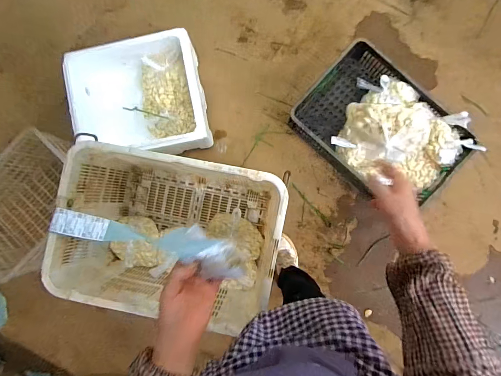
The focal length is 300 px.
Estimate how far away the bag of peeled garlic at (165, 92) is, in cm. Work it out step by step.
Endpoints: (156, 53), (173, 136)
Real size ≈ 35.2 cm
Size in pixels = √((173 − 156)² + (136 − 53)²) = 85 px
Distance = focal length × real size / size in pixels = 300 × 35.2 / 85 = 124.2 cm
